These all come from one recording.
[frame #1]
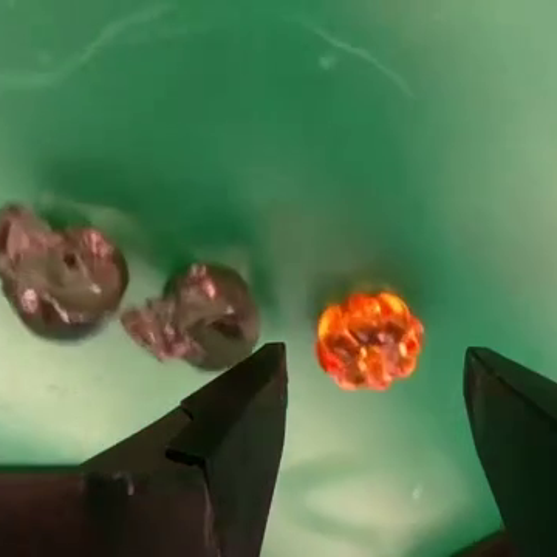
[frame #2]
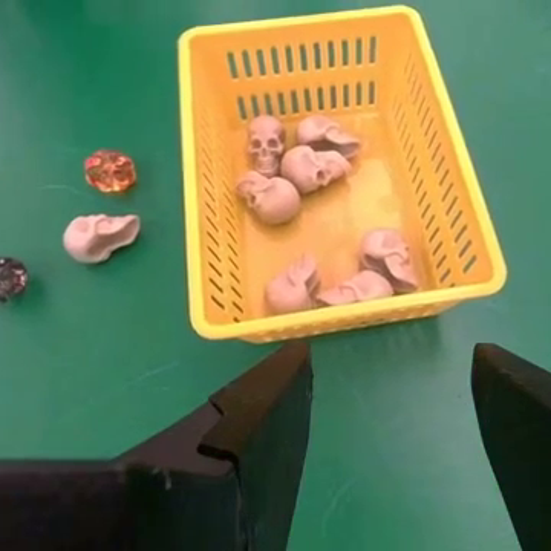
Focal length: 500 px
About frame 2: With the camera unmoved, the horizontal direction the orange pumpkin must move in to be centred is right.
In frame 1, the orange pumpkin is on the right.
